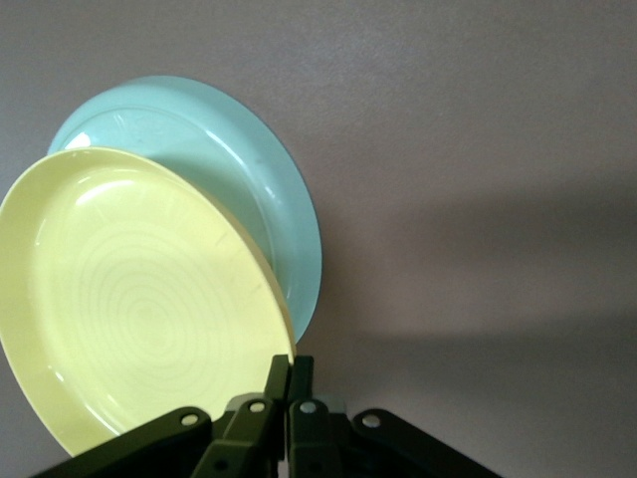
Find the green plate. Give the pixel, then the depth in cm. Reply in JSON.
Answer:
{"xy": [240, 169], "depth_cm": 18.2}

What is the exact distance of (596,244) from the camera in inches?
5.85

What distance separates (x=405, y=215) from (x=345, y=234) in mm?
30

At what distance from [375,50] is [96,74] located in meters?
0.158

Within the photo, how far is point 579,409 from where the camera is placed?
16.4cm

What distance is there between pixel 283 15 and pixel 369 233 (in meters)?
0.104

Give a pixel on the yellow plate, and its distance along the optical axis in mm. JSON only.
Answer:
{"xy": [130, 300], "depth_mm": 198}

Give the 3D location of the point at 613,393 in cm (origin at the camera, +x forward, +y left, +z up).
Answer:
(15.9, -12.2, -6.4)

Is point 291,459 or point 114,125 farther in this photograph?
point 114,125

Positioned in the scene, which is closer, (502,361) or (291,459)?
(291,459)

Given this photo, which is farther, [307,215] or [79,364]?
[79,364]

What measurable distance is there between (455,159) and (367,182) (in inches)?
1.51

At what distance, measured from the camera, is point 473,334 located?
173 mm

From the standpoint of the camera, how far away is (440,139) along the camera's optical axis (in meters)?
0.159

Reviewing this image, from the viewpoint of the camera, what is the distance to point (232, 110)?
184mm

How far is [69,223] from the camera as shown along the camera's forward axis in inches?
7.82

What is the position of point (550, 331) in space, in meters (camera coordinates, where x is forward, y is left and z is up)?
(0.162, -0.097, -0.038)

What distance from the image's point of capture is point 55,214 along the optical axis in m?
0.198

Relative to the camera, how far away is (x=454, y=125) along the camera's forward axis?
15.6 cm
